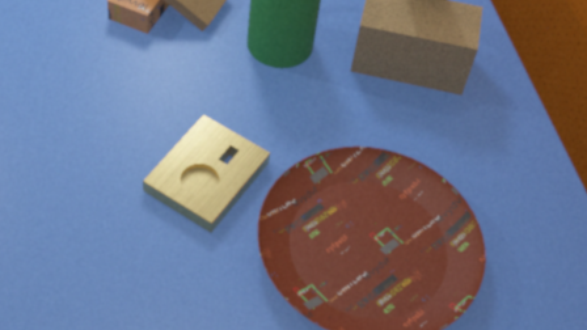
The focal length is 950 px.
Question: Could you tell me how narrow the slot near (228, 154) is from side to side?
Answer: 11 mm

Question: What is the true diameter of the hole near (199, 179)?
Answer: 36 mm

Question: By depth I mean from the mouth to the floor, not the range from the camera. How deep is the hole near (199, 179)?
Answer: 6 mm

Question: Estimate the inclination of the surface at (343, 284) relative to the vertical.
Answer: 90°

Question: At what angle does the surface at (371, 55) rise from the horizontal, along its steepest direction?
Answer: 90°

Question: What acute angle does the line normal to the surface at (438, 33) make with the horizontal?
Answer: 89°

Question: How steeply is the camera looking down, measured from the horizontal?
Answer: 54°

